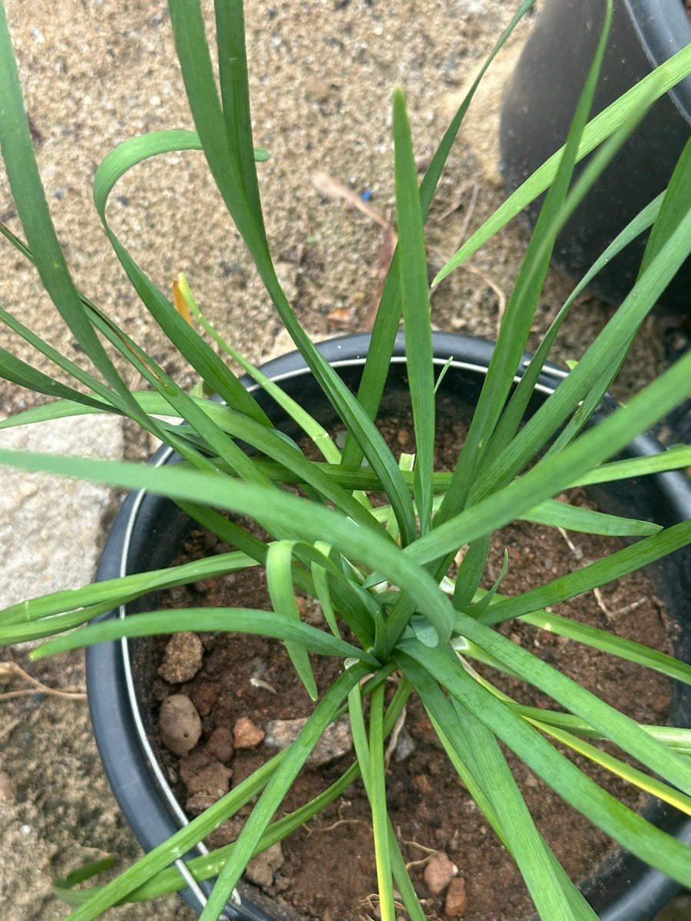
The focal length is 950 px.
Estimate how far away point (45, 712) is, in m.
0.483
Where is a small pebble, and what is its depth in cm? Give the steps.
Location: (324, 745)
Opposite edges: (266, 732), (352, 743)
Size in the image = √((352 − 266)² + (743 − 732)²) = 87 px
Real size ≈ 3.8 cm
Distance = focal length × real size / size in the image = 950 × 3.8 / 87 = 41.5 cm
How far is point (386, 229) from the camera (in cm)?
58.9
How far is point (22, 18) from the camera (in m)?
0.592
